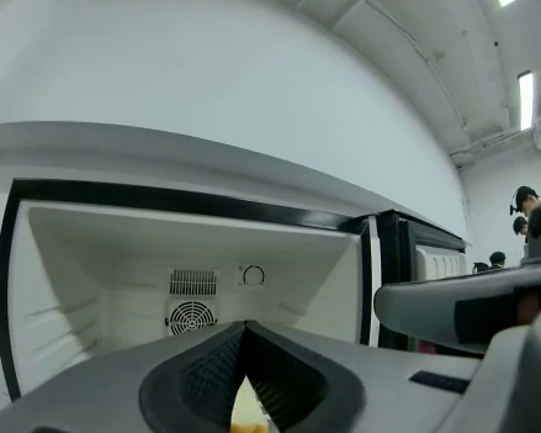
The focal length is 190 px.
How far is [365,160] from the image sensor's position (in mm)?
767

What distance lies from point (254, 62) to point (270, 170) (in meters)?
0.429

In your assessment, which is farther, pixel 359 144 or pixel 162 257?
pixel 359 144

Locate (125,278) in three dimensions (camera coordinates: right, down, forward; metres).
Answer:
(-0.256, 0.107, 0.257)

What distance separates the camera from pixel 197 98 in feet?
1.424

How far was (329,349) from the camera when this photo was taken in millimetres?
69

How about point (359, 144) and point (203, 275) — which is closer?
point (203, 275)

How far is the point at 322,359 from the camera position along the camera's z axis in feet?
0.204

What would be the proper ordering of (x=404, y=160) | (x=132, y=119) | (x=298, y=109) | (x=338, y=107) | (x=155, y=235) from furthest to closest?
(x=404, y=160) → (x=338, y=107) → (x=298, y=109) → (x=132, y=119) → (x=155, y=235)

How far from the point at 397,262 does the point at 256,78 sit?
0.668 m

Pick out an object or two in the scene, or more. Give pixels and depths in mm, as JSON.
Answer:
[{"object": "fan grille", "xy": [191, 318], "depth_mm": 284}]

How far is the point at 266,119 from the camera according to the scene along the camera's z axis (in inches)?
20.97

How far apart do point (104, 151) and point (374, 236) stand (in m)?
0.639

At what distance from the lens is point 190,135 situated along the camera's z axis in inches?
15.70

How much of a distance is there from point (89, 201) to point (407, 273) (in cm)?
31.6

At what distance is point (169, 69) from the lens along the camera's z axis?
41.2cm

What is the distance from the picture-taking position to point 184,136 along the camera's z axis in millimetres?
397

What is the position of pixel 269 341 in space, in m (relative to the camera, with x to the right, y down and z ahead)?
(0.001, 0.061, 0.080)
